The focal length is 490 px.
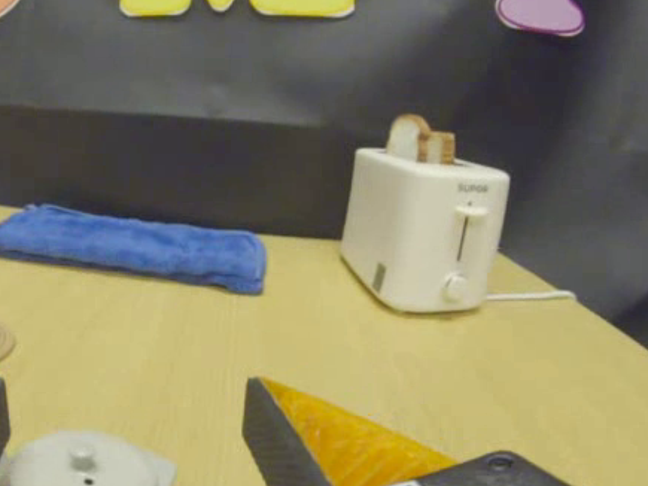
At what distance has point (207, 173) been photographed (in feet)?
2.189

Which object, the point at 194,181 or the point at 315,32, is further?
the point at 194,181

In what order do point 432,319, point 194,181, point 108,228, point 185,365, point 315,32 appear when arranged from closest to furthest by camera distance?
point 185,365 → point 432,319 → point 108,228 → point 315,32 → point 194,181

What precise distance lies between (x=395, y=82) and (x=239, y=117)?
0.758 ft

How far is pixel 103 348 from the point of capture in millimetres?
334

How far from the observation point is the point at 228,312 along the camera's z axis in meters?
0.446

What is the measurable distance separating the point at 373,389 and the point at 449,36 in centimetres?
51.9

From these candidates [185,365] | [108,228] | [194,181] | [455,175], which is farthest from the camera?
[194,181]

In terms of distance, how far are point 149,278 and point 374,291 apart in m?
0.247

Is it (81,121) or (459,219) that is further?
(81,121)

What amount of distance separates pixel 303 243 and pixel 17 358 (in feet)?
1.515

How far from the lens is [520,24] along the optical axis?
571 millimetres

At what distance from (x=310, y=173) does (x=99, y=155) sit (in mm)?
321

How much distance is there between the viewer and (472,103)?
63.7 cm

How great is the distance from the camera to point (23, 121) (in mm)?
614

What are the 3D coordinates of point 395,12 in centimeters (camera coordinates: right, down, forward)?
(12.7, -34.6, 59.4)

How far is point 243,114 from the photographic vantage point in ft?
2.098

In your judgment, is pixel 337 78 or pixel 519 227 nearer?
pixel 337 78

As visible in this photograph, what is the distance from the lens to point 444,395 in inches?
13.69

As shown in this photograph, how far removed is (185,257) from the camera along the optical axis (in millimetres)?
506

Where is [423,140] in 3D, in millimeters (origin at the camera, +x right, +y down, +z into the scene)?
(122, -125, 536)

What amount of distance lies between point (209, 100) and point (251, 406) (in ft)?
1.894

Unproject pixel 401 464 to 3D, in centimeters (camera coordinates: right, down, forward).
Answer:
(2.5, 6.2, 10.9)
